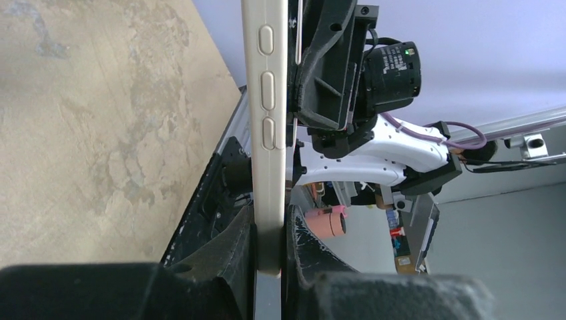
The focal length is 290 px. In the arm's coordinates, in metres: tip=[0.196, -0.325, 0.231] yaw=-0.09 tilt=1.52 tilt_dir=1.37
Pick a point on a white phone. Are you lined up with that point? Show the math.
White phone: pixel (258, 36)
Spot straight below the gripper: (15, 263)
Offset right in the picture: about -0.084 m, after correcting for the viewing angle (in raw pixels, the point is right of the landing spot)
Offset up in the picture: about 0.006 m
Picture right, in the arm's axes = (cos(yaw), sin(yaw)) = (cos(-0.09), sin(-0.09)) = (0.996, -0.090)
Picture up, in the arm's axes = (-sin(yaw), cos(yaw)) = (0.090, 0.996)
Move = offset right * picture right + offset up * picture up = -0.084 * (0.996, -0.090) + 0.006 * (0.090, 0.996) = (-0.083, 0.014) m
New position = tip + move = (0.196, -0.325) + (-0.083, 0.014) = (0.113, -0.311) m
Distance to move = sqrt((-0.083)^2 + 0.014^2) = 0.084 m
Lined up (within 0.02 m)? 0.084 >= 0.02, so no
